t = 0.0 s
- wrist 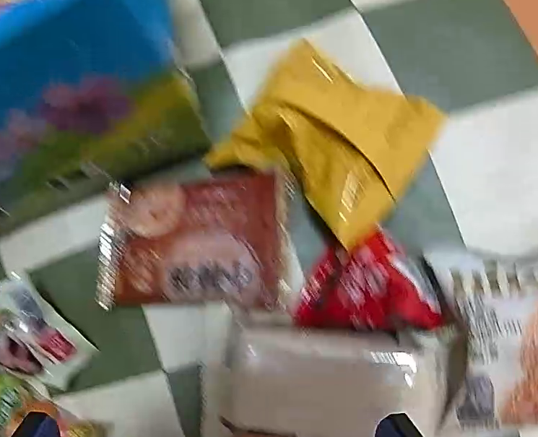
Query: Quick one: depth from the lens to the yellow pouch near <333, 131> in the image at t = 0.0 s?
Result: 20.3 cm from the camera.
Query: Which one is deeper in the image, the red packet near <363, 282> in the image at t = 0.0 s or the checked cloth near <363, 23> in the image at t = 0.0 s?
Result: The farther one is the checked cloth.
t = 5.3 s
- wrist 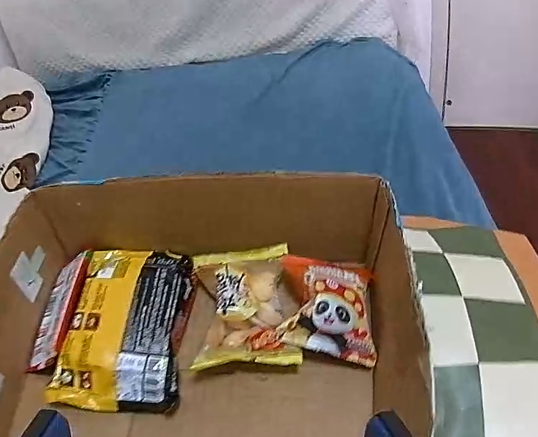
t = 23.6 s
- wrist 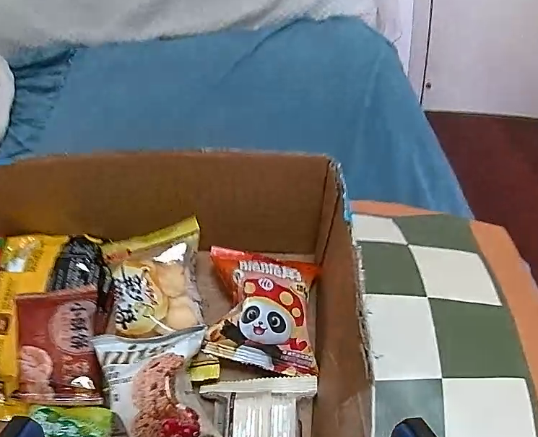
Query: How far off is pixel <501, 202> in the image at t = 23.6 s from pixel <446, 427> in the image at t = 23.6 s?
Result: roughly 147.9 cm
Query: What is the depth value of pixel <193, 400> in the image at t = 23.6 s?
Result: It's roughly 25.4 cm from the lens.
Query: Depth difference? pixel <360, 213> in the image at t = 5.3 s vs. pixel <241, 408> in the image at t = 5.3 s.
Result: Just about 5.7 cm.
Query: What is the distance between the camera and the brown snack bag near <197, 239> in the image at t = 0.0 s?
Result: It's about 21.9 cm away.
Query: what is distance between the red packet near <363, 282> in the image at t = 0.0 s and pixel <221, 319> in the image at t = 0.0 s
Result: Approximately 7.1 cm.
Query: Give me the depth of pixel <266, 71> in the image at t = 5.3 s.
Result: Looks like 145.5 cm.
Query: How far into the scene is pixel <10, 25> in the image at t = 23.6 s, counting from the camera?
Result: Pixel <10, 25> in the image at t = 23.6 s sits about 138.1 cm away.
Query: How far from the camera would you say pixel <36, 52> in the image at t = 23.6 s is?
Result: Roughly 144.0 cm from the viewpoint.
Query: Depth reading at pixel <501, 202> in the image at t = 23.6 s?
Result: Looks like 153.4 cm.
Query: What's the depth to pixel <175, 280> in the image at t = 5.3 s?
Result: The depth is 38.3 cm.
